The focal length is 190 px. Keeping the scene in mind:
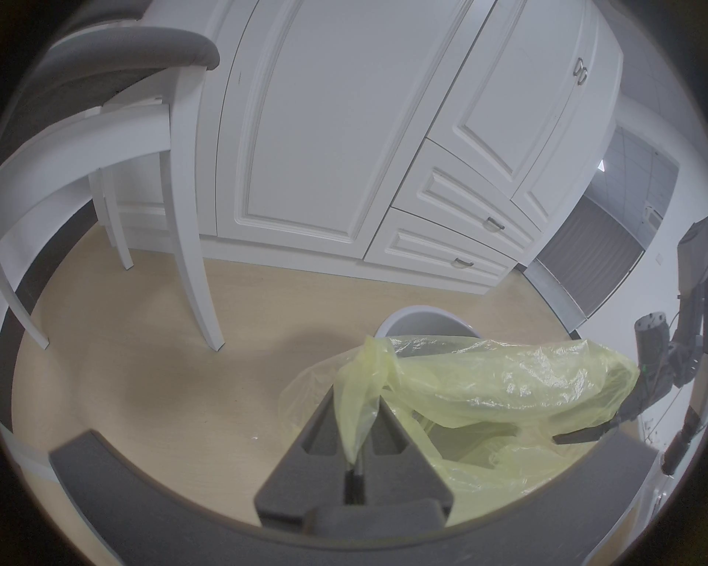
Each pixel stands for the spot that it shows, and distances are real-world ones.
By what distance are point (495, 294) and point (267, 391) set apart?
1266 mm

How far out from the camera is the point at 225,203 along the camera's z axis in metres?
0.358

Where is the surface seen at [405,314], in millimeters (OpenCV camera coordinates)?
(64, 37, 228)

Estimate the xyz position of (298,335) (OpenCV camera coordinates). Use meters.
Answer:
(-0.124, 0.116, 0.414)

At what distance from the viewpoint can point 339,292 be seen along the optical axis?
559 millimetres

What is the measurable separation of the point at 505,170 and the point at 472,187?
130 mm

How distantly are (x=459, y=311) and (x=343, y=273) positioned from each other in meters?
0.507

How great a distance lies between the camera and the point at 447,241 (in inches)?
22.73

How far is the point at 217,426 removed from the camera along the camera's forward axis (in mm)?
227

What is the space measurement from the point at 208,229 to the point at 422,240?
0.589m

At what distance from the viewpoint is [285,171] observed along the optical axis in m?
0.346

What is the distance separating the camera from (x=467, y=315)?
0.726 m

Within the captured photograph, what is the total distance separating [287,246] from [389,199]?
0.932 feet

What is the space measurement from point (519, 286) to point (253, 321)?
2.048 m

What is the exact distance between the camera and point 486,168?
40.3cm

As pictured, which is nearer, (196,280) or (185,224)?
(185,224)

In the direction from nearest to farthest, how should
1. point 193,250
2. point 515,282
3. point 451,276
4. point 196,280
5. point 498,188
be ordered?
point 193,250 < point 196,280 < point 498,188 < point 451,276 < point 515,282

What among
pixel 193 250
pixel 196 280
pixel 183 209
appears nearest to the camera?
pixel 183 209

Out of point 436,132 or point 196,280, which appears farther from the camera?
point 436,132

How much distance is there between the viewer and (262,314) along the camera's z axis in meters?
0.415

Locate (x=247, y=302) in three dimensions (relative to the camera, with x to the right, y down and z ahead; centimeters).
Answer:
(-25.1, 4.5, 42.0)

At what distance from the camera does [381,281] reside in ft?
2.194

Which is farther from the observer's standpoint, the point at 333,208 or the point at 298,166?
the point at 333,208
